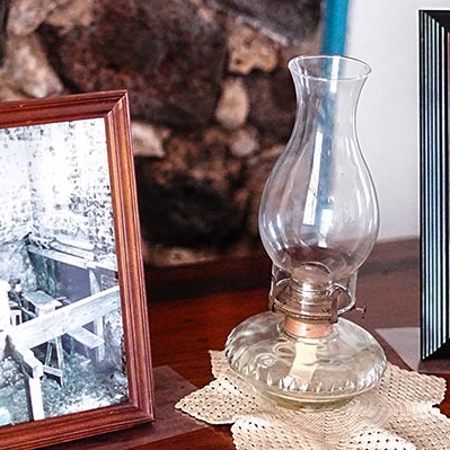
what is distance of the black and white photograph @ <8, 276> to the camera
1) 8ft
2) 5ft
2

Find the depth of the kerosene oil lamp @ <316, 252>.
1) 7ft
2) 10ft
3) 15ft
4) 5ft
4

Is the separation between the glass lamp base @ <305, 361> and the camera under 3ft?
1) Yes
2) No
2

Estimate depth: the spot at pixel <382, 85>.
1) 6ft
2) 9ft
1

